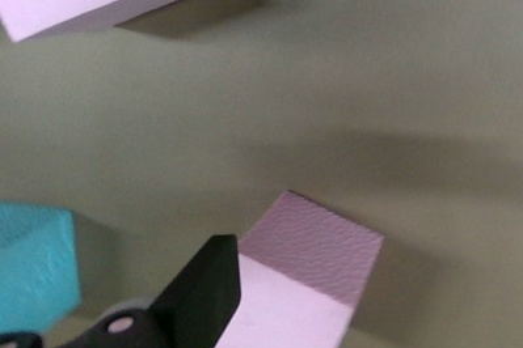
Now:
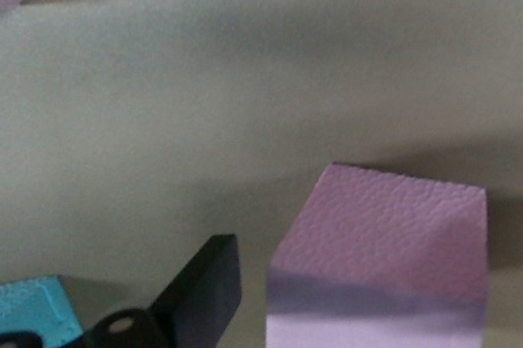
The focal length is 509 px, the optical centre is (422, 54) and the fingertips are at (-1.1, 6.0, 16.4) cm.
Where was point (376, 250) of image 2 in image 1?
[300, 258]
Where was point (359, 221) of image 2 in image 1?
[295, 236]
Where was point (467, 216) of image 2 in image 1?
[364, 252]
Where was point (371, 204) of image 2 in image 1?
[305, 227]
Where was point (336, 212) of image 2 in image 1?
[282, 226]
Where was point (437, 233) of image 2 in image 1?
[341, 258]
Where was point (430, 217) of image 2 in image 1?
[340, 246]
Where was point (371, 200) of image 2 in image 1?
[306, 224]
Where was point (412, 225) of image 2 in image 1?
[327, 248]
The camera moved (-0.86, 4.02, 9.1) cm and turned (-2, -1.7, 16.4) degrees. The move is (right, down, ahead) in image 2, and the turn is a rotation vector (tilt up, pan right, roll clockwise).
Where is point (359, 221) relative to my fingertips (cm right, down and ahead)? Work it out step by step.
Same point in image 1: (295, 236)
Lens distortion: small, but the shift is too small to rely on once the turn is undone
Depth by eye ≈ 15.9 cm
Right of the camera = (x - centre x) * depth / focal length = (359 - 422) * 15.9 / 509 = -2.0 cm
Down from the camera = (y - centre y) * depth / focal length = (221 - 54) * 15.9 / 509 = 5.2 cm
From the fingertips = (right, down, depth) - fingertips = (-2.0, 5.2, 15.9) - (-1.1, 6.0, 16.4) = (-0.9, -0.8, -0.5) cm
If I closed now, would that point be between the fingertips? yes
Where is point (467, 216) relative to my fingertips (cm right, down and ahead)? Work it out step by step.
Same point in image 1: (364, 252)
Lens distortion: small
Without the rotation = (364, 252) rotated by (2, 1.7, -16.4) degrees = (435, 238)
Shift in x = 435 - 467 = -32 px
Pixels from centre = 435 - 422 = 13 px
Depth = (focal length * move right - pixels from centre * move ahead) / shift = (509 * (-0.86) - 13 * 9.1) / (-32) = (-437.74 - 118.3) / (-32) = -556.04 / (-32) = 17.4 cm
Right of the camera = (x - centre x) * depth / focal length = (467 - 422) * 17.4 / 509 = 1.5 cm
Down from the camera = (y - centre y) * depth / focal length = (216 - 54) * 17.4 / 509 = 5.5 cm
From the fingertips = (right, down, depth) - fingertips = (1.5, 5.5, 17.4) - (-1.1, 6.0, 16.4) = (2.6, -0.5, 1.0) cm
If I closed now, would that point be between the fingertips? maybe
